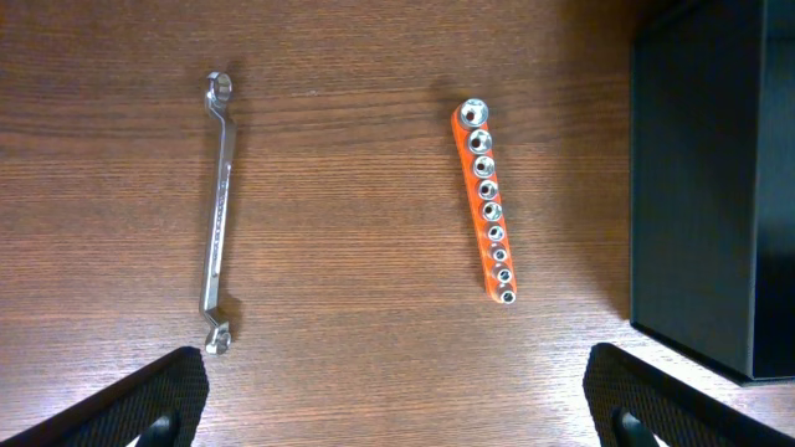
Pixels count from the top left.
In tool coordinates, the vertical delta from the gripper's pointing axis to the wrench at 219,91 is 40 millimetres up.
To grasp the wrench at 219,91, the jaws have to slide left.
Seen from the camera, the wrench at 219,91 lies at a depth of 227 millimetres.
